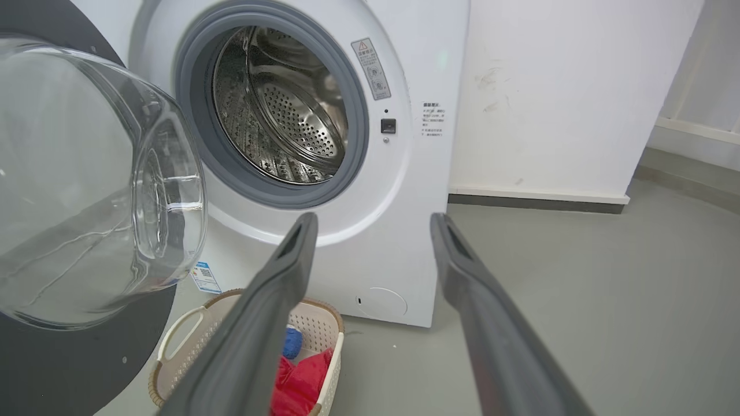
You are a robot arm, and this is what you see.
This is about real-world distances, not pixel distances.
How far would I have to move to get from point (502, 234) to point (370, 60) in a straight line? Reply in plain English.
I'd say 30.3 in.
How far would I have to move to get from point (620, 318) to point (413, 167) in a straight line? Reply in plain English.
I'd say 26.4 in.
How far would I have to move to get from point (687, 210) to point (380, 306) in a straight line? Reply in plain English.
I'd say 48.8 in.
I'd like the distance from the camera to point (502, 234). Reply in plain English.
About 37.2 in.
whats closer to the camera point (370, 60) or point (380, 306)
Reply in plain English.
Closer: point (370, 60)
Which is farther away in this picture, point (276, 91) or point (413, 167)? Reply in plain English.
That's point (276, 91).
